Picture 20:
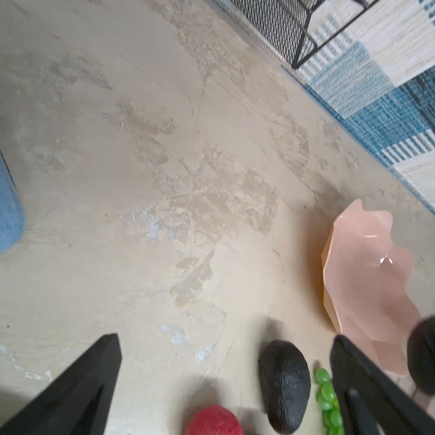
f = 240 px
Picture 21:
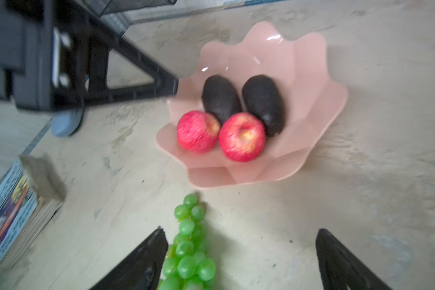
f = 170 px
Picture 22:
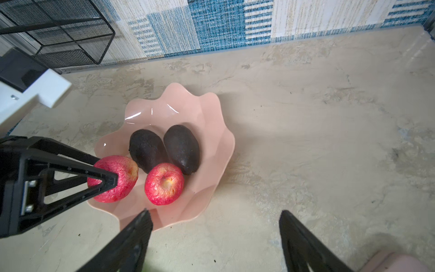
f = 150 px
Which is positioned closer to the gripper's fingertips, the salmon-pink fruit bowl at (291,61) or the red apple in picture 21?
red apple

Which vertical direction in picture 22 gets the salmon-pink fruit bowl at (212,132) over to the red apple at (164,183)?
down

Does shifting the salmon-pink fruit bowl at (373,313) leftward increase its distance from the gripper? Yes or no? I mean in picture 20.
no

